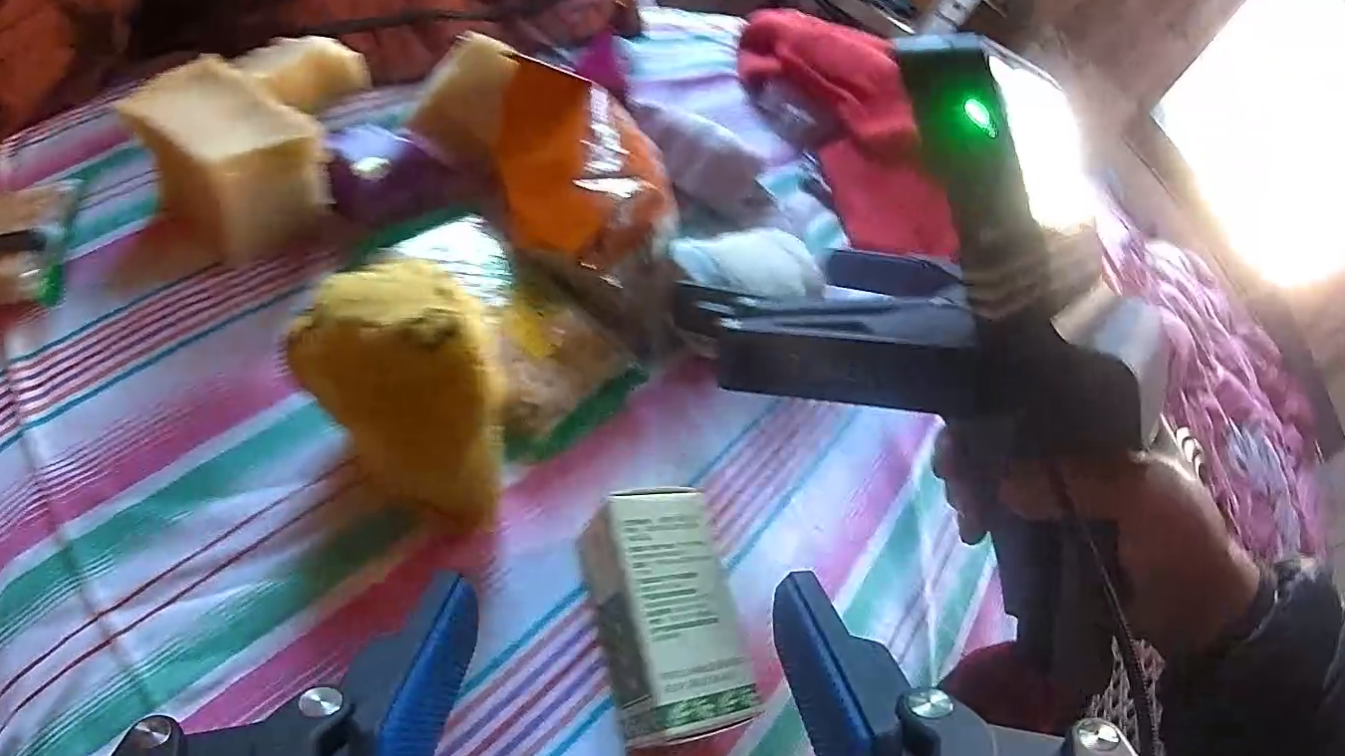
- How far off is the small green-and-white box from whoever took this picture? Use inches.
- 6.3 inches.
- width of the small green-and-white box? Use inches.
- 1.6 inches.
